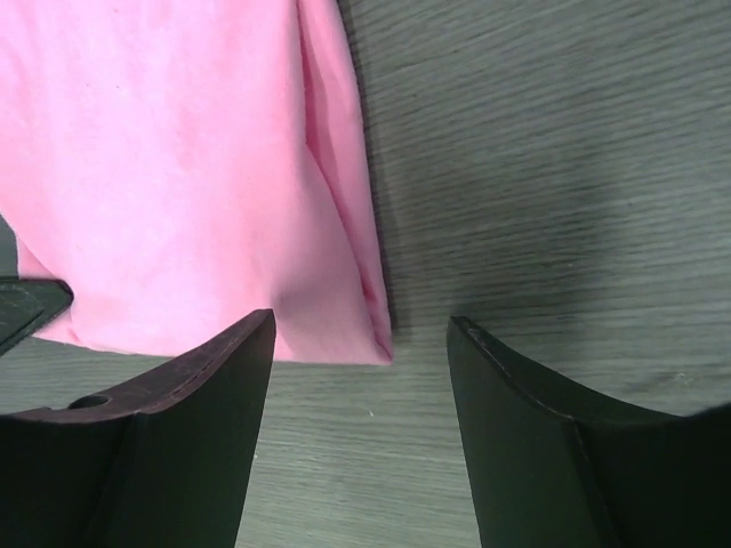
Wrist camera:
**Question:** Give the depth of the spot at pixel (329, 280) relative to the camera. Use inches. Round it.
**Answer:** 6 in from the camera.

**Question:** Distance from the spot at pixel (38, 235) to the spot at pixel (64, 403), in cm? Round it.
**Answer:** Straight line: 13 cm.

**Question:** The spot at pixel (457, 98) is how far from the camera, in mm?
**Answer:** Roughly 131 mm from the viewpoint.

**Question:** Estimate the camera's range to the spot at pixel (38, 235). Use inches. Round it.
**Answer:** The spot at pixel (38, 235) sits about 8 in away.

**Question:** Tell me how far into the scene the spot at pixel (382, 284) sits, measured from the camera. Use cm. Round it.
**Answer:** The spot at pixel (382, 284) sits about 15 cm away.

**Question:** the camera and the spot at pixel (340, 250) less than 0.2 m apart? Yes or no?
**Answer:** yes

